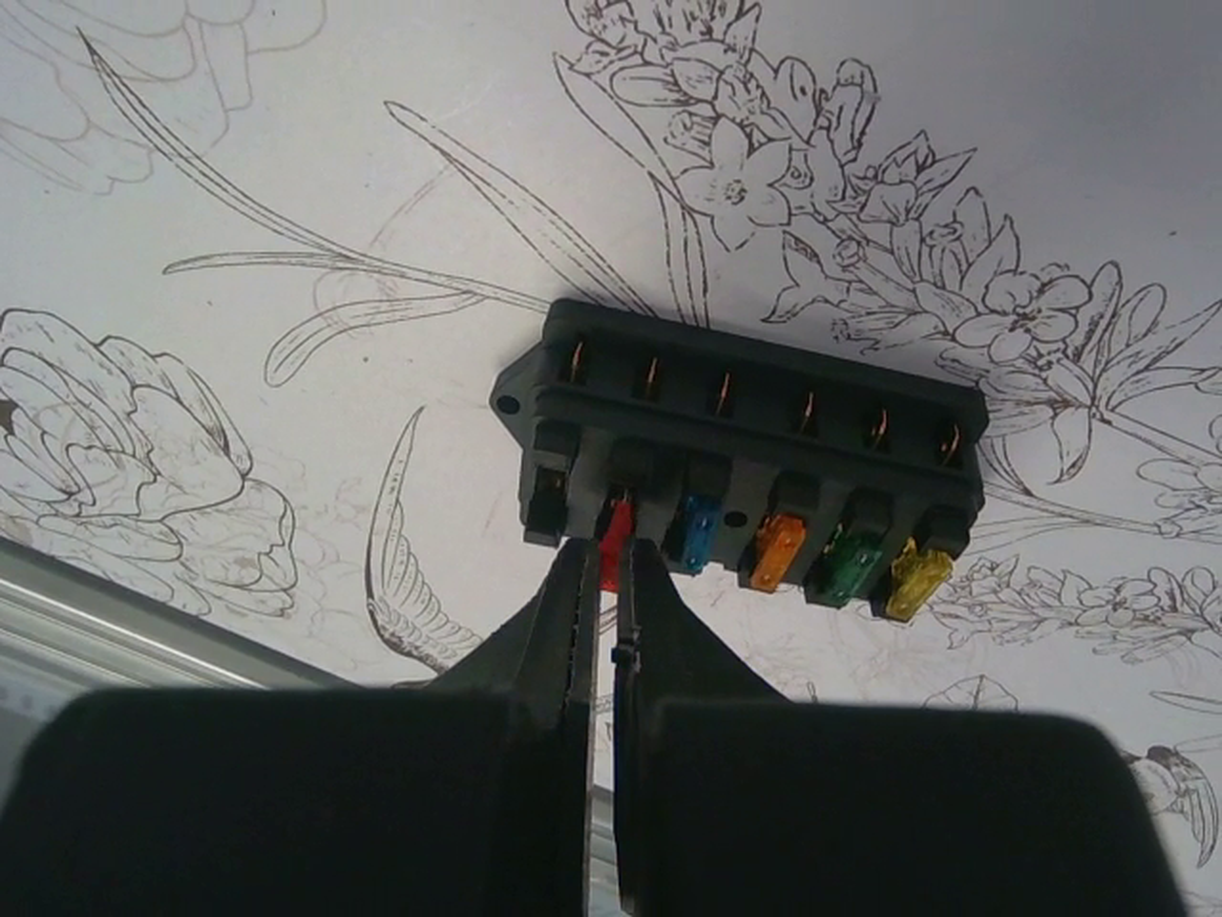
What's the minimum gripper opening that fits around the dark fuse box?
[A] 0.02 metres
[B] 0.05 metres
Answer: B
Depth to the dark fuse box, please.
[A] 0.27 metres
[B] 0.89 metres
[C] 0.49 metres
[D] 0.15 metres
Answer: D
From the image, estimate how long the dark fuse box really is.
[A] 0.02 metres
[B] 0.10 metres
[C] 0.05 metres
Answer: B
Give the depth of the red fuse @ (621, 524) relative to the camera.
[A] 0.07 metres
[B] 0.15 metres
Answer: B
